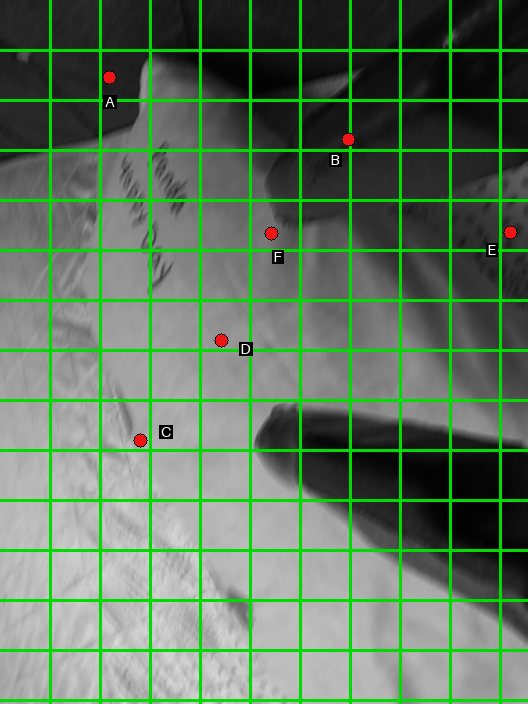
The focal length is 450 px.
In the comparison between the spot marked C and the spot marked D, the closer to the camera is the spot marked D.
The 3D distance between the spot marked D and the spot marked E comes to 0.236 m.
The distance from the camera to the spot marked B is 0.066 m.
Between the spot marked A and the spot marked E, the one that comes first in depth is the spot marked E.
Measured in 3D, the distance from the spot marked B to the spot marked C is 0.375 m.
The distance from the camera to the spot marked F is 0.309 m.
